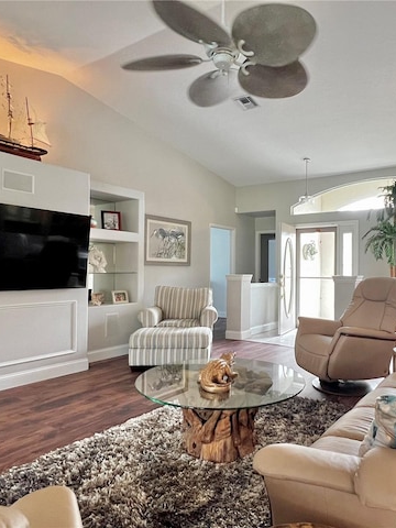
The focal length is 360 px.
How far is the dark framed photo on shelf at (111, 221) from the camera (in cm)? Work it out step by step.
Endpoints: (100, 220), (121, 220)
Real size ≈ 29.0 cm
Apparent size = 121 - 100 = 21 px
Distance from the camera = focal length × real size / apparent size = 360 × 29.0 / 21 = 497.1 cm
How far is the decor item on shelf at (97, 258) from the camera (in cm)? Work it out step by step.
Endpoints: (97, 245), (97, 272)
Real size ≈ 35.5 cm
Apparent size = 272 - 245 = 27 px
Distance from the camera = focal length × real size / apparent size = 360 × 35.5 / 27 = 473.3 cm
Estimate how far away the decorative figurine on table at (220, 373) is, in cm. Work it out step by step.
Endpoints: (222, 354), (222, 393)
Real size ≈ 24.4 cm
Apparent size = 393 - 354 = 39 px
Distance from the camera = focal length × real size / apparent size = 360 × 24.4 / 39 = 225.2 cm
